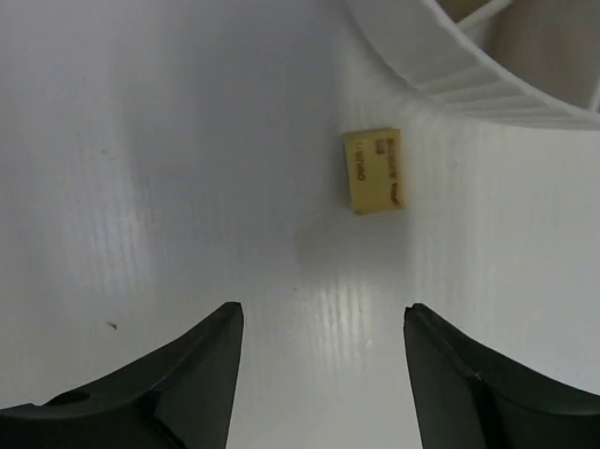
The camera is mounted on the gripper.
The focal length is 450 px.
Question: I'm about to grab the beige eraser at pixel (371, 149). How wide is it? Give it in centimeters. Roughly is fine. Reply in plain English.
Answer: The breadth of the beige eraser at pixel (371, 149) is about 2 centimeters.

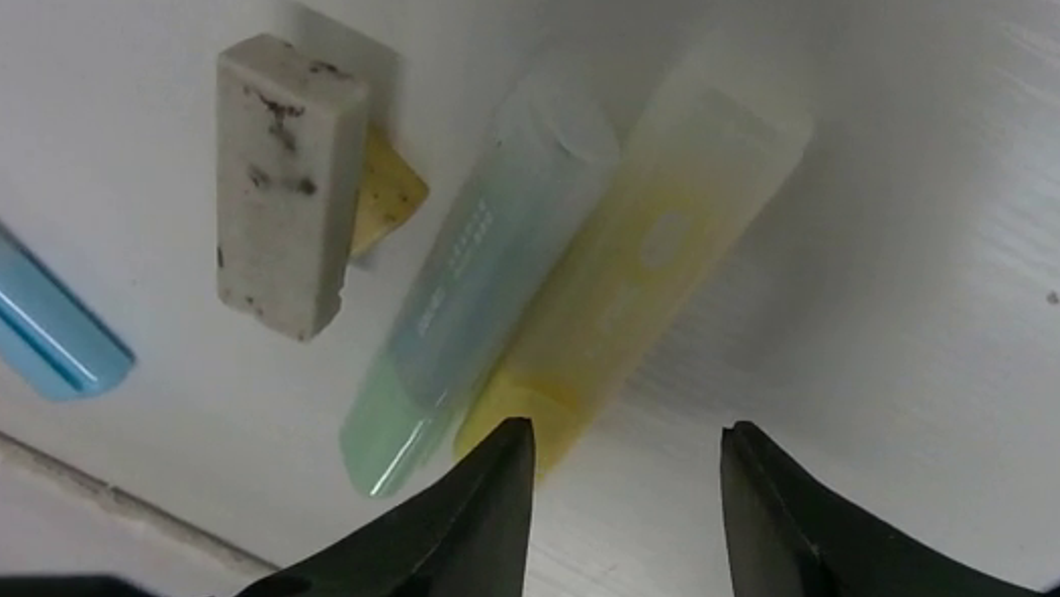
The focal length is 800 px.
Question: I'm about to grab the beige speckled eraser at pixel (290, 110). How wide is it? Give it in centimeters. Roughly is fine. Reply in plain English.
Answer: The breadth of the beige speckled eraser at pixel (290, 110) is about 2 centimeters.

